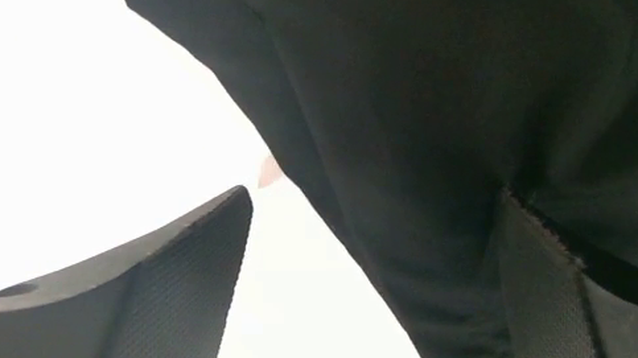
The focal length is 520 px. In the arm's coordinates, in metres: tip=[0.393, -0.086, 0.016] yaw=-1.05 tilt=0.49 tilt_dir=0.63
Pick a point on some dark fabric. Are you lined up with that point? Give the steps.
Dark fabric: at (447, 8)
Spot straight below the gripper: (368, 196)
Gap right in the image: about 0.020 m
Gap up in the image: about 0.053 m
Image right, in the arm's axes = (cos(yaw), sin(yaw)) = (cos(-1.05), sin(-1.05)) = (0.498, -0.867)
Image up, in the arm's axes = (-sin(yaw), cos(yaw)) = (0.867, 0.498)
Move = gap right * image right + gap up * image up = 0.020 * (0.498, -0.867) + 0.053 * (0.867, 0.498) = (0.056, 0.009) m
New position = tip + move = (0.393, -0.086) + (0.056, 0.009) = (0.449, -0.077) m
Length of the move = sqrt(0.056^2 + 0.009^2) = 0.057 m
Lined up (within 0.02 m)? 0.057 >= 0.02, so no
